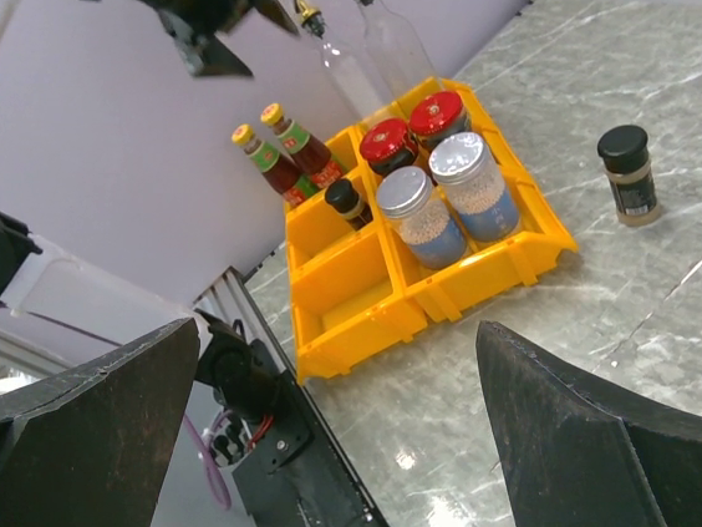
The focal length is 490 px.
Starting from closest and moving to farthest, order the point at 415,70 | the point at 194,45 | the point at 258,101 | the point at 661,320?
the point at 661,320 → the point at 194,45 → the point at 415,70 → the point at 258,101

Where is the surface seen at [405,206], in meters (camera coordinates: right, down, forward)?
(0.053, -0.056, 0.480)

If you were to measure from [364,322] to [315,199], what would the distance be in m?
0.240

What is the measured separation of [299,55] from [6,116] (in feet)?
1.322

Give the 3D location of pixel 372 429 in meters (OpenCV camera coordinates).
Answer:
(0.024, 0.181, 0.532)

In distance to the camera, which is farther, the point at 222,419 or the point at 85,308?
the point at 222,419

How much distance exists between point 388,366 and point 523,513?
0.464m

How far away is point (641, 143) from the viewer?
0.427 meters

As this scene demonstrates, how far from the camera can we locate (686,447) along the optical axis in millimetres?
54

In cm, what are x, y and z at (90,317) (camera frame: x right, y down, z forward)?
(-24.5, 5.0, 45.6)

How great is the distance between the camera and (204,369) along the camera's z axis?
1.745 feet

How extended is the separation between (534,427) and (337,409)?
1.621 feet

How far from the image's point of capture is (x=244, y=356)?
560 millimetres

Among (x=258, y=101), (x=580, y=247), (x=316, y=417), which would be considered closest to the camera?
(x=580, y=247)

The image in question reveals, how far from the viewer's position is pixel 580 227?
533 mm

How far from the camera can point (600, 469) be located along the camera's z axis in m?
0.073

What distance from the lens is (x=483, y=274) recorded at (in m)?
0.502

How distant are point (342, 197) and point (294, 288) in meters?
0.132

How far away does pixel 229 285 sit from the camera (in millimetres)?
842

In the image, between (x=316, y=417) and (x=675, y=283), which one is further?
(x=316, y=417)

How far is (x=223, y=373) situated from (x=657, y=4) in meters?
0.746

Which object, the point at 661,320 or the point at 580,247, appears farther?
the point at 580,247

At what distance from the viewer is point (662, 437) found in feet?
0.198
